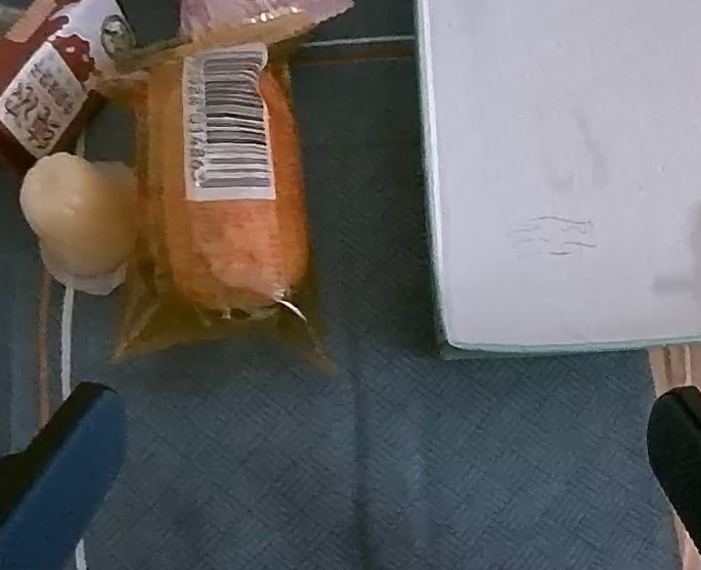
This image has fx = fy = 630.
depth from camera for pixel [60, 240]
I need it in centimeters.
18.5
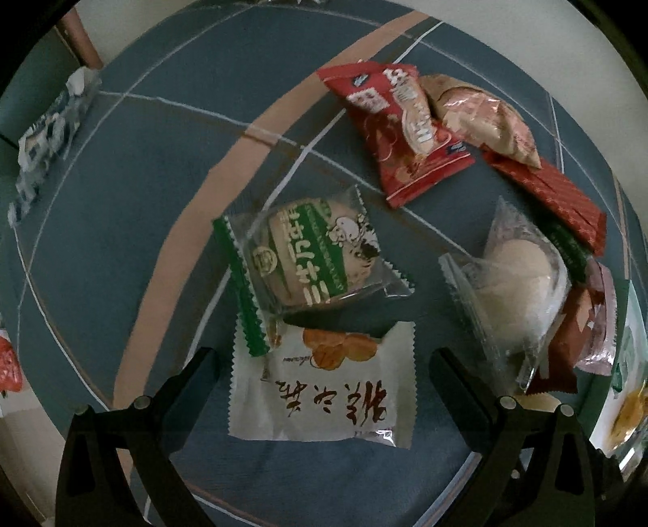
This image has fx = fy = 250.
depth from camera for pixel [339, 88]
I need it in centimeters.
10.4
